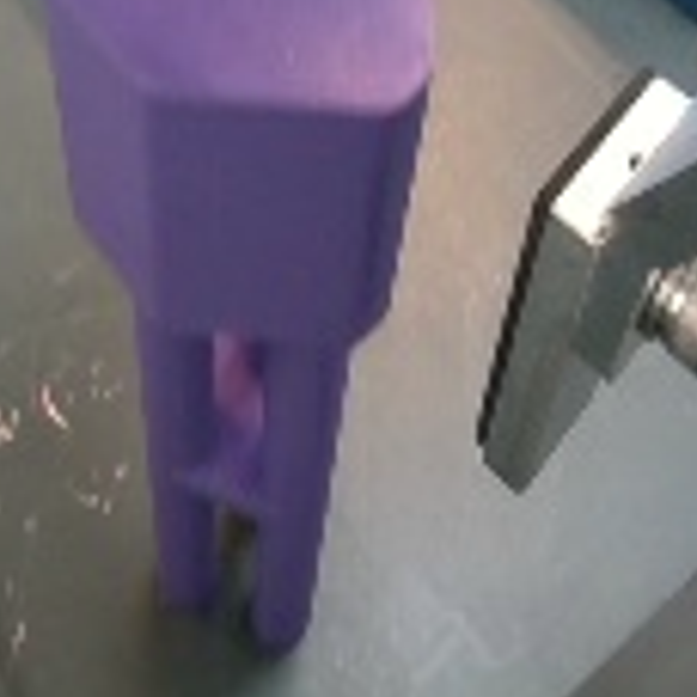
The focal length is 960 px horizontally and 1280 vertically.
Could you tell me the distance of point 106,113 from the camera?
0.127 m

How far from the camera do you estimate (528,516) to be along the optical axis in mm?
269

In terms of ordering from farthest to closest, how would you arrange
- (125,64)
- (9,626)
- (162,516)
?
(9,626), (162,516), (125,64)

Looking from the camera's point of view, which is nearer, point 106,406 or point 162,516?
point 162,516

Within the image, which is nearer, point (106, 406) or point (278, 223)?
point (278, 223)

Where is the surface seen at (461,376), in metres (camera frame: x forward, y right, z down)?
(0.287, 0.033, 0.006)

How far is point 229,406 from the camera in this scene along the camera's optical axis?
7.98 inches

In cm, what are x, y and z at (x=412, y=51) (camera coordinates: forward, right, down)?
(12.5, 0.8, -2.9)

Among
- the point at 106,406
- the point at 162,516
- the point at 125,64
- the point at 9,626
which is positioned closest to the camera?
the point at 125,64

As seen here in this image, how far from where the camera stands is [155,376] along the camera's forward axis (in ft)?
0.582

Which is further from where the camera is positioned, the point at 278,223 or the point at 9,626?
the point at 9,626

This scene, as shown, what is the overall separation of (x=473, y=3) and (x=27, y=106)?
164 millimetres

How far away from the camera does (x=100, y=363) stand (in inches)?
10.79

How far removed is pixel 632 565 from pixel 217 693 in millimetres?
116

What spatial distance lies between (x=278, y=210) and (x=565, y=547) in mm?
161

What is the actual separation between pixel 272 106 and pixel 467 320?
0.182 m

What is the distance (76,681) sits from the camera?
234 millimetres

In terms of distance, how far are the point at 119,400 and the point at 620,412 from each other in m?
0.146

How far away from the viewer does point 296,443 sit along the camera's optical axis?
0.181 meters

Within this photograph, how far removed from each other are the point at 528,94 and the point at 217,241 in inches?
8.93

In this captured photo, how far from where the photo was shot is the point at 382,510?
0.265 meters

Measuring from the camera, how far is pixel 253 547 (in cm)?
25.5

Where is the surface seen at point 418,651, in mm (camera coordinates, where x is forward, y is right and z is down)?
(249, 18, 59)
